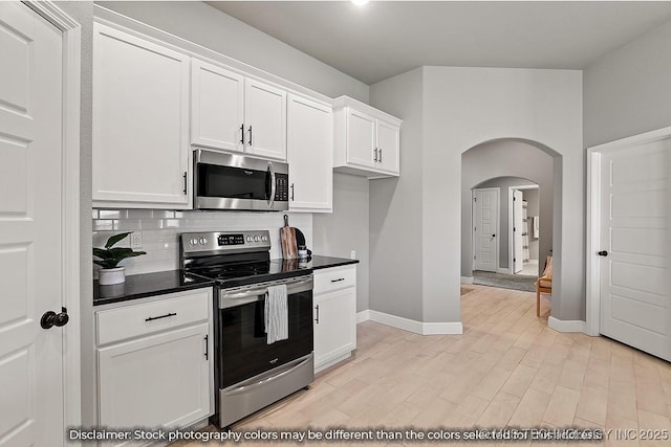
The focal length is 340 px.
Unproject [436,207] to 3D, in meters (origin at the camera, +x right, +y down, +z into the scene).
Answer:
(1.15, -0.18, 3.82)

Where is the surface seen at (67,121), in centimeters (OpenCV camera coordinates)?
(-115, -44, 144)

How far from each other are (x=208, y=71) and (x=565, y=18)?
3.01m

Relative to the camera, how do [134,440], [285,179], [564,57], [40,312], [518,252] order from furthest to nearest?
[518,252] > [564,57] > [285,179] > [134,440] > [40,312]

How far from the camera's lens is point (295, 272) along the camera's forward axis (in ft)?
7.94

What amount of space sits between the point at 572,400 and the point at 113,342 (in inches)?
116

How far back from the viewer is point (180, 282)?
2.01 m

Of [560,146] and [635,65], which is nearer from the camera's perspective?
[635,65]

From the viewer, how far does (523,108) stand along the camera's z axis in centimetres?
384

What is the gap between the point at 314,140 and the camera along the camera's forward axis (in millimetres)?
3051

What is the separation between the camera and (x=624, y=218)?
11.1 ft

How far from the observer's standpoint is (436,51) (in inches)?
137

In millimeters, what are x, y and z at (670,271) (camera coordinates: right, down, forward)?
(2986, 430, 2988)

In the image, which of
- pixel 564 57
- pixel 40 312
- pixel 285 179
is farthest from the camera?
pixel 564 57

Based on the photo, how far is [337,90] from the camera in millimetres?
3900

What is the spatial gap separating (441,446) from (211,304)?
1575mm

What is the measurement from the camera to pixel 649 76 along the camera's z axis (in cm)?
313

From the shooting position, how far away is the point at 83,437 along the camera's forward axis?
1538 millimetres

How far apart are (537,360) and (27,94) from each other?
12.9ft

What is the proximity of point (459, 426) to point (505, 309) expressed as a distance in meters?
3.20

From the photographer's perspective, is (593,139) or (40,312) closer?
(40,312)

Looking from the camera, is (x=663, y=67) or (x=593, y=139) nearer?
(x=663, y=67)

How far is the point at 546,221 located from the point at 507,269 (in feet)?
6.32
